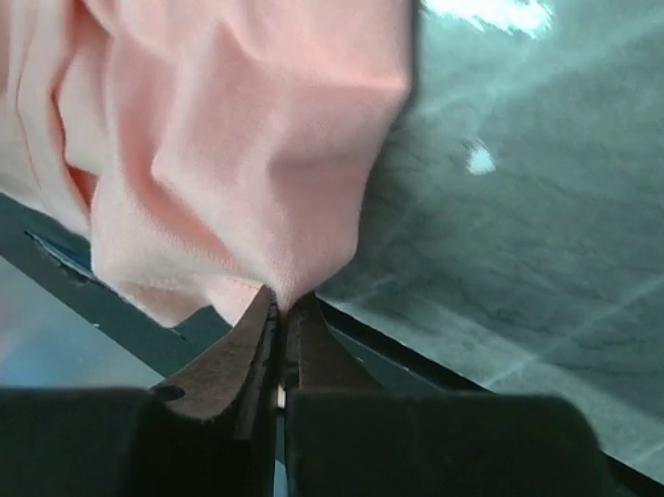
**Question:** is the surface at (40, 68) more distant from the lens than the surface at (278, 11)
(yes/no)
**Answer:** Yes.

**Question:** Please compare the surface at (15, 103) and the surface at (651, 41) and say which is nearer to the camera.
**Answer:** The surface at (651, 41).

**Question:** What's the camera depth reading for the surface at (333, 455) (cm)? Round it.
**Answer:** 3 centimeters.

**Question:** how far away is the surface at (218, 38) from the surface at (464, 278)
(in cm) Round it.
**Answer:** 9 centimeters.

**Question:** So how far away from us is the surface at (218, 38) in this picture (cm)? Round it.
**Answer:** 13 centimeters.

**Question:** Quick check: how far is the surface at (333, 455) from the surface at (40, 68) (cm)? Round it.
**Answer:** 19 centimeters.

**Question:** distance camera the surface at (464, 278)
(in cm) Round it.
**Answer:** 14 centimeters.

